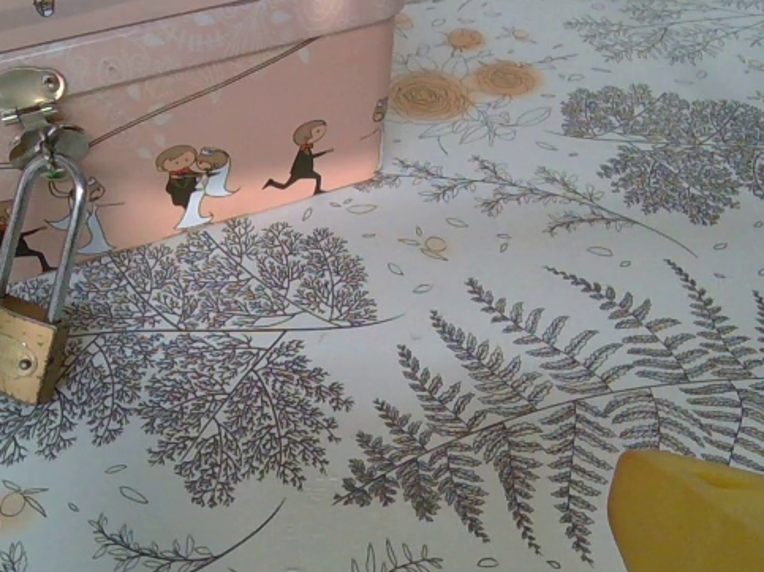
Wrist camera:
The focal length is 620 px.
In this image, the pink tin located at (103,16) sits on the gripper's left.
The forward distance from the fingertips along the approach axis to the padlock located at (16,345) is 0.083 m.
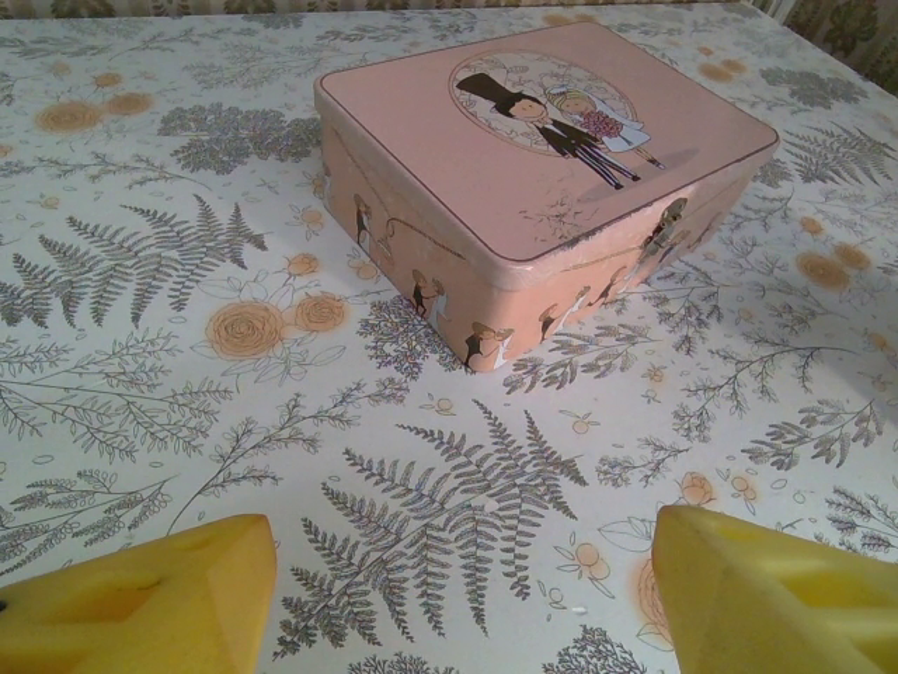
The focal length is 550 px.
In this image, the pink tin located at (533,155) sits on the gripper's right.
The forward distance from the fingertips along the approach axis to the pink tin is 0.235 m.
